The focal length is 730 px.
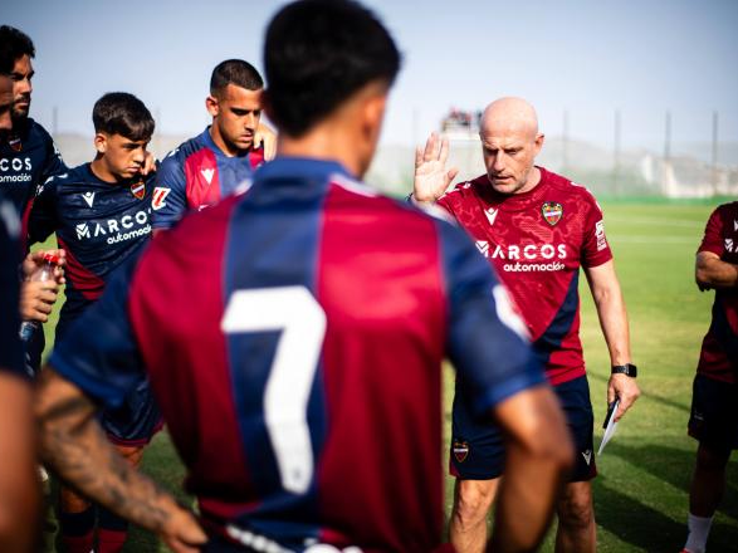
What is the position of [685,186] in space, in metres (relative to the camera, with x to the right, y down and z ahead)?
(25.23, -7.16, 57.53)

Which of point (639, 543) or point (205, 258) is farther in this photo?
point (639, 543)

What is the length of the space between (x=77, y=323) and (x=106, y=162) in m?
3.67

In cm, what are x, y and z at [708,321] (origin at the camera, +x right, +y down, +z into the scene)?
(572, 75, 1217)

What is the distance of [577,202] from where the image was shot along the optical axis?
4.44m

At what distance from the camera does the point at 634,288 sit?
1542cm

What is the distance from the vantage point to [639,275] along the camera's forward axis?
17.1 meters

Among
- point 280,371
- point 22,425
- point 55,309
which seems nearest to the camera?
point 22,425

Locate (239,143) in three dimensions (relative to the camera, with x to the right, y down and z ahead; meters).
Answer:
(-0.81, -0.83, 4.55)

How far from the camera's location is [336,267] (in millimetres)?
1484

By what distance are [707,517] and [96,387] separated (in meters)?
4.31

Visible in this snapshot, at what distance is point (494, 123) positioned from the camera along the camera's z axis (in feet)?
14.4

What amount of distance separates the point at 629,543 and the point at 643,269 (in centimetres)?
1439

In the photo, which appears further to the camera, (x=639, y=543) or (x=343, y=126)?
(x=639, y=543)

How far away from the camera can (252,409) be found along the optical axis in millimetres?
1539

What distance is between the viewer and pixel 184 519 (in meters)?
1.77

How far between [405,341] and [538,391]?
0.30 metres

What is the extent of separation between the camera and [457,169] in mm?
3628

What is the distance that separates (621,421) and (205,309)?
6714mm

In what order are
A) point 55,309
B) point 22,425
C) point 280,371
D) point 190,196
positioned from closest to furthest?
point 22,425
point 280,371
point 190,196
point 55,309

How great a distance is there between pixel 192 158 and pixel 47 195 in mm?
1338

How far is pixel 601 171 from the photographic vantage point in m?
58.7

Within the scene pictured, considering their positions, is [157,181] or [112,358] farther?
[157,181]
